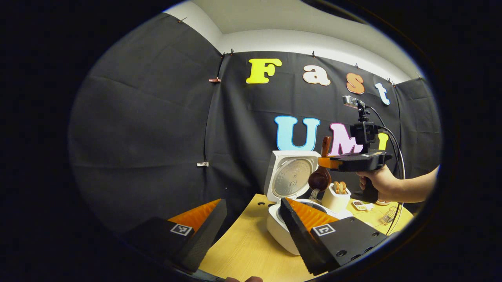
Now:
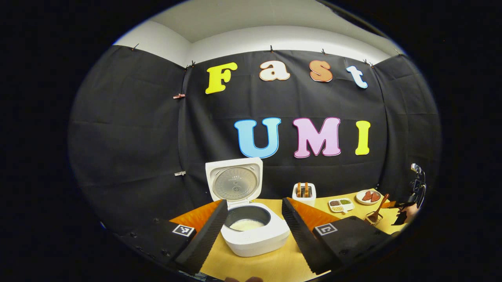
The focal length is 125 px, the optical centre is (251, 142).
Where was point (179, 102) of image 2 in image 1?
[214, 86]
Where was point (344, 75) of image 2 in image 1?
[372, 90]
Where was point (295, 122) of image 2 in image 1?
[331, 126]
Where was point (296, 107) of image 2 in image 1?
[334, 112]
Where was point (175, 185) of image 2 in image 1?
[194, 176]
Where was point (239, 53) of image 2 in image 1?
[282, 51]
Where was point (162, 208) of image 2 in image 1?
[175, 202]
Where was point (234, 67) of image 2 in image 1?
[279, 63]
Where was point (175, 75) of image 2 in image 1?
[213, 59]
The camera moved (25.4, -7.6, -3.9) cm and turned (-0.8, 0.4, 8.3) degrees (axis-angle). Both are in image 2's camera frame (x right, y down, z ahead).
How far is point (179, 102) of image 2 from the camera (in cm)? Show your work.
In image 1: (214, 86)
Lens distortion: too large to triangulate
Depth by eye ≈ 94.1 cm
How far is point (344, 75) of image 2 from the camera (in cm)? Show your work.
In image 1: (372, 90)
Lens distortion: too large to triangulate
Depth by eye ≈ 68.1 cm
